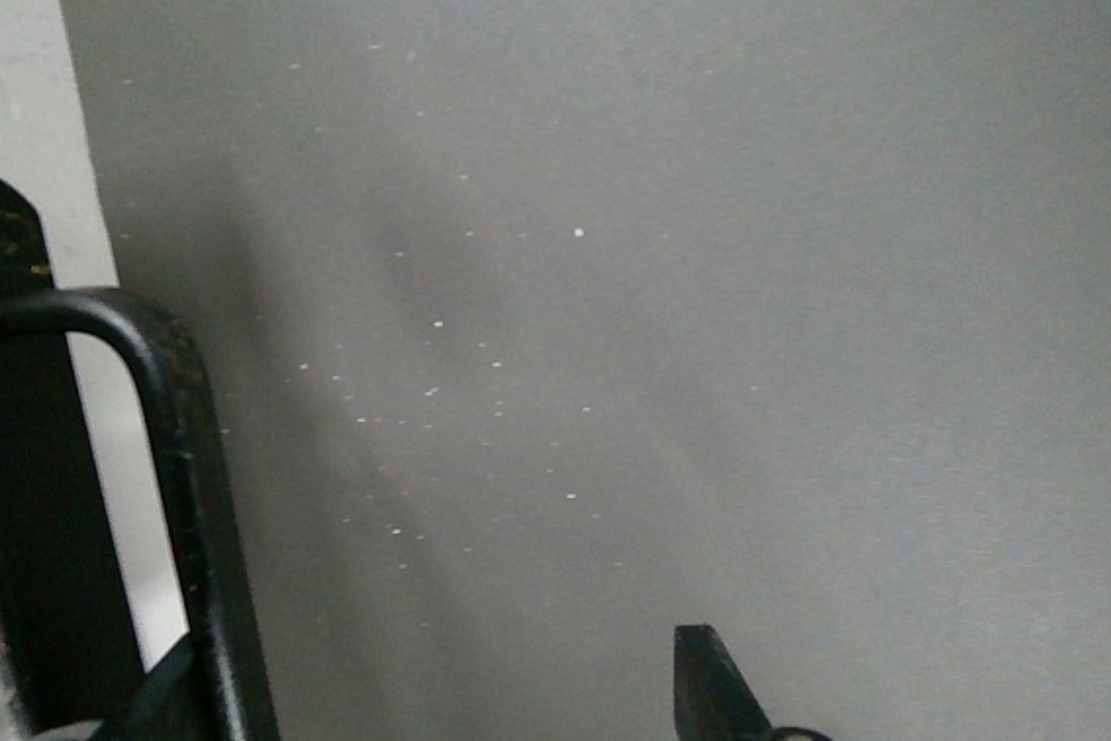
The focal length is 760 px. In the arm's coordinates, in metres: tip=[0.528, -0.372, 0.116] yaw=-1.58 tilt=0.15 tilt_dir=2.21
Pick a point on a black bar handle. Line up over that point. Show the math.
Black bar handle: at (193, 481)
Where the gripper would land: (515, 497)
Gap right in the image ≈ -0.037 m
Gap up in the image ≈ 0.055 m
Image right, in the arm's axes = (cos(yaw), sin(yaw)) = (cos(-1.58), sin(-1.58)) = (-0.009, -1.000)
Image up, in the arm's axes = (-sin(yaw), cos(yaw)) = (1.000, -0.009)
Move = gap right × image right + gap up × image up = -0.037 × (-0.009, -1.000) + 0.055 × (1.000, -0.009) = (0.055, 0.037) m
Goal = tip + move = (0.528, -0.372) + (0.055, 0.037) = (0.583, -0.335) m
Length of the move = √(0.055² + 0.037²) = 0.066 m
Lined up to begin with (within 0.02 m)? 0.066 ≥ 0.02, so no
